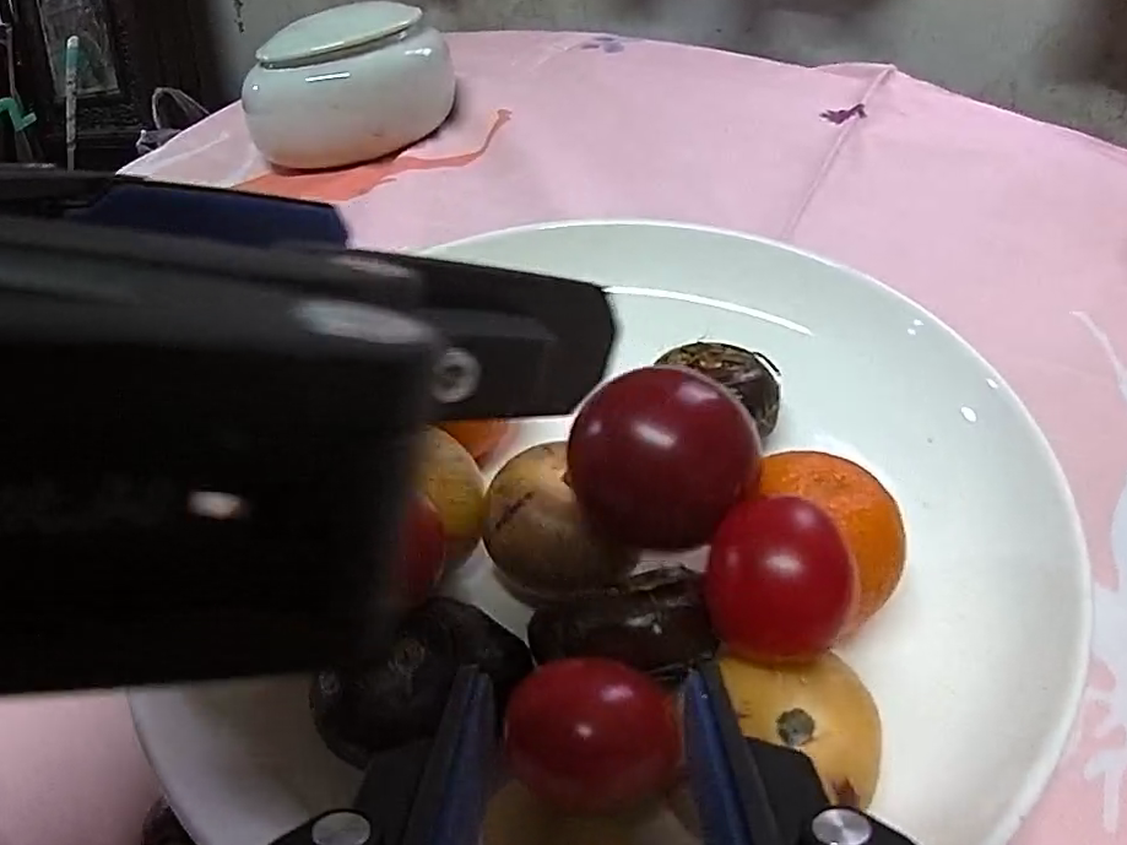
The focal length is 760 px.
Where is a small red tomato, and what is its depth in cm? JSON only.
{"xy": [776, 568], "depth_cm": 13.3}
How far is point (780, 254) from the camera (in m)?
0.255
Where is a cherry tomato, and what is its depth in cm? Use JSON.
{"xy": [661, 447], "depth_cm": 15.1}
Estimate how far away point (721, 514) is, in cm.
15.5
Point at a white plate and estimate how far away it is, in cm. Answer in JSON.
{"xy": [974, 662], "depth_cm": 16.7}
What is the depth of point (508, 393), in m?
0.092
